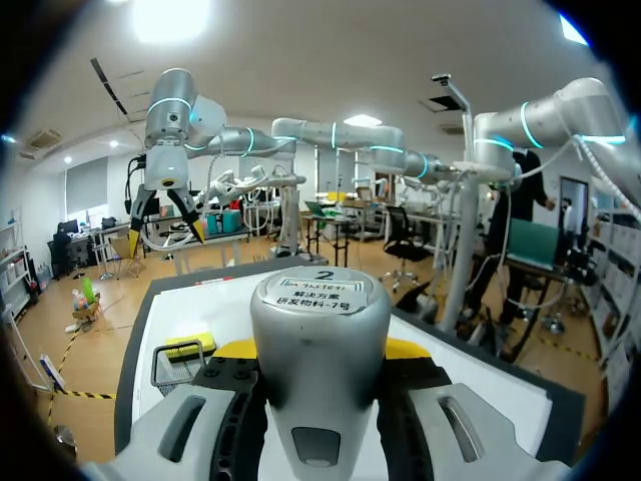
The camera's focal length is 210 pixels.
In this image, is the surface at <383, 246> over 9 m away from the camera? no
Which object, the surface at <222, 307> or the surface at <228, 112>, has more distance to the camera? the surface at <228, 112>
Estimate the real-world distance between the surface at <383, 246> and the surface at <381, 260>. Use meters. around 0.93 m
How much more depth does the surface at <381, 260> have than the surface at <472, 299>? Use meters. around 1.78 m
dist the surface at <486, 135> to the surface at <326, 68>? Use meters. around 2.50 m
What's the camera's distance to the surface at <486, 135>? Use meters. around 0.38 m
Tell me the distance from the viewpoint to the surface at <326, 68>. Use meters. around 1.92 m
